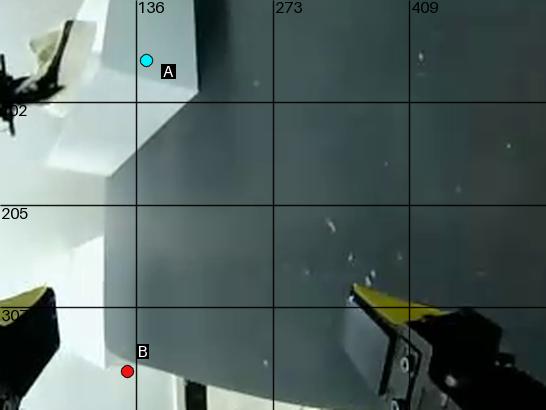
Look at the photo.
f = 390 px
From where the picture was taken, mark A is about 18.5 inches away.
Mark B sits 60.2 inches from the camera.
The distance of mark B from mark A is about 58.2 inches.
